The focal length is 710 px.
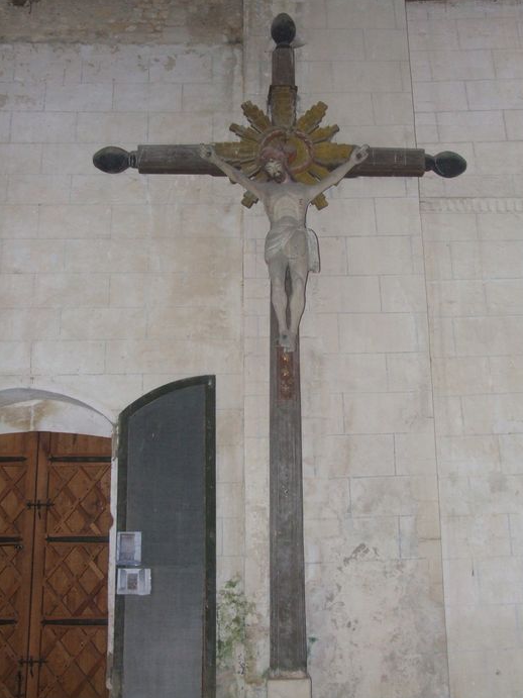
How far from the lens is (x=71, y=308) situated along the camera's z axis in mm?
5218

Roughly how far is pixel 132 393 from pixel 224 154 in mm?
1772

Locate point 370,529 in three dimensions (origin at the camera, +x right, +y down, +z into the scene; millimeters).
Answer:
(720, 1198, 4732)

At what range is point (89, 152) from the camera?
18.1 feet

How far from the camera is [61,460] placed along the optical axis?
5.44 metres

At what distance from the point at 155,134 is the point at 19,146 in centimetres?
105

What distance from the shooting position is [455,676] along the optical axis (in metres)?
4.64

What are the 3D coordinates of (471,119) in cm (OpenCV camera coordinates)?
(164, -180, 560)

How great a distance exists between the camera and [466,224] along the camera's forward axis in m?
5.38

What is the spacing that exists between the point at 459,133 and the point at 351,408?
7.81 feet

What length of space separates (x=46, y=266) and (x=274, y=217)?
184 centimetres

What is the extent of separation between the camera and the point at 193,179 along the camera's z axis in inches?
216

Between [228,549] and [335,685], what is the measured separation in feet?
3.55

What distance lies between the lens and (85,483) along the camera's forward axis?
5416 mm

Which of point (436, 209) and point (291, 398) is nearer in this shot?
point (291, 398)

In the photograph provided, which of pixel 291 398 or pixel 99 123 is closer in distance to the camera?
pixel 291 398

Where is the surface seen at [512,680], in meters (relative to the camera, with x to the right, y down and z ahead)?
(1.63, 2.15, 4.63)

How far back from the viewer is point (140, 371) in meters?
5.12

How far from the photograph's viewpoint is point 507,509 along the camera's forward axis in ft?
16.0

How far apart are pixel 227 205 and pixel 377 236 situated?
115 cm
